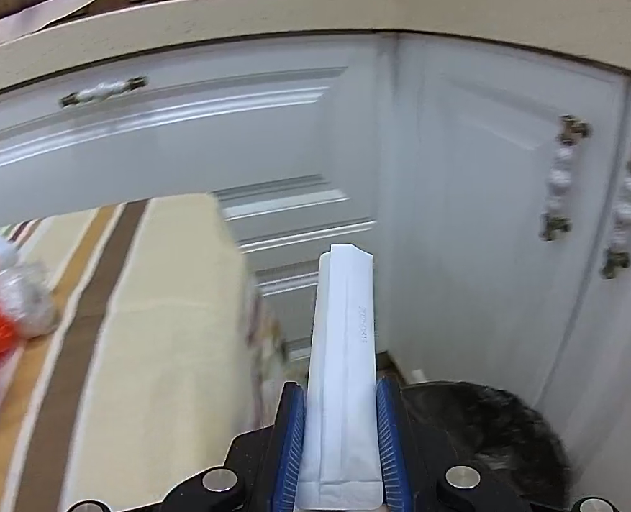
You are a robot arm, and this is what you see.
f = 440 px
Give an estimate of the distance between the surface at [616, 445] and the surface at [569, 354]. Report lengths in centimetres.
11.0 centimetres.
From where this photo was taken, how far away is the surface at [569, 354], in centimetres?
39.3 centimetres.
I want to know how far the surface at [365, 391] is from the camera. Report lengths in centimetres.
11.7 centimetres.
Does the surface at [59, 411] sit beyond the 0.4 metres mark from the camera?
No.
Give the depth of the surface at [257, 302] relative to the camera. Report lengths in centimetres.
34.4 centimetres.
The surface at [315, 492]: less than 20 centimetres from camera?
Yes.
